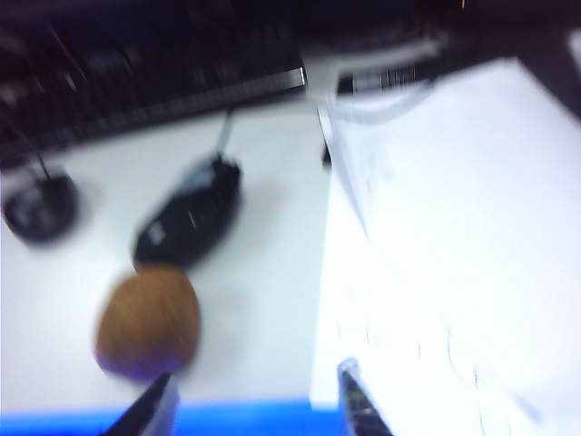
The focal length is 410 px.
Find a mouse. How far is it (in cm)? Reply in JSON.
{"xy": [196, 213], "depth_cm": 28.9}
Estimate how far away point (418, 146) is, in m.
0.380
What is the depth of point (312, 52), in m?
0.601
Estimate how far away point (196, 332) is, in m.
0.251
